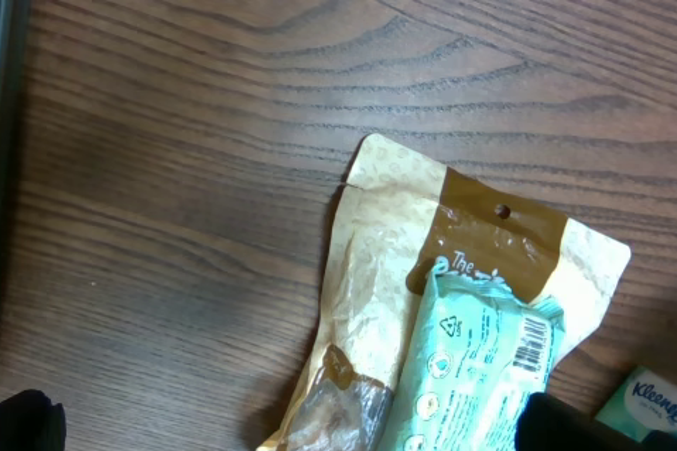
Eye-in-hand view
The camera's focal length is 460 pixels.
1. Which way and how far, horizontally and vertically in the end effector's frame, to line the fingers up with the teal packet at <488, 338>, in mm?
Right 96 mm / down 52 mm
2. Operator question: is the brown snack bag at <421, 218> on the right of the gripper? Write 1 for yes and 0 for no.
1
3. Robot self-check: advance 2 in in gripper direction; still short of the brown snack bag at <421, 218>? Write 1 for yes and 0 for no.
1
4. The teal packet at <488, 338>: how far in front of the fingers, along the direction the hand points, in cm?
Around 9.8 cm
